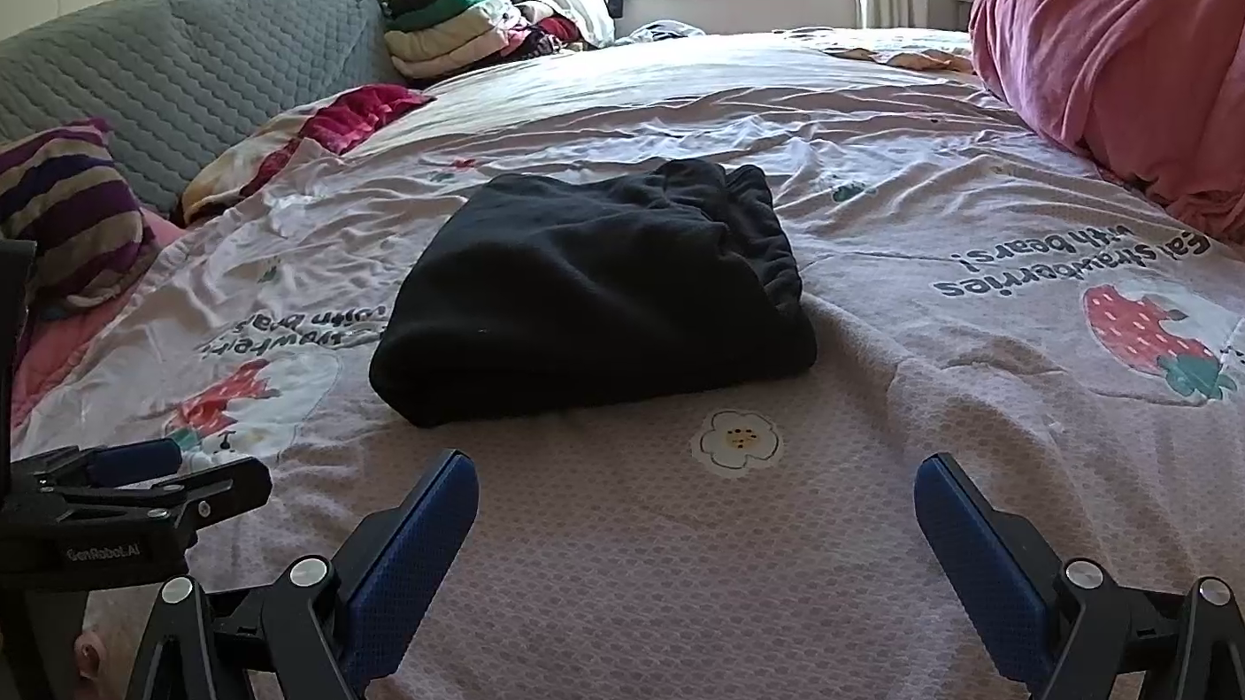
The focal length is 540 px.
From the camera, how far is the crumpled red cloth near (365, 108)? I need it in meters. 1.028 m
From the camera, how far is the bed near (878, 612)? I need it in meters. 0.138 m
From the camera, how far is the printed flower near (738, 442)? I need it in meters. 0.203 m
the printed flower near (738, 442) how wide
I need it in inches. 1.4 in
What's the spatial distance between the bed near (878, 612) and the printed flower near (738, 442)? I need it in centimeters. 8.6 cm
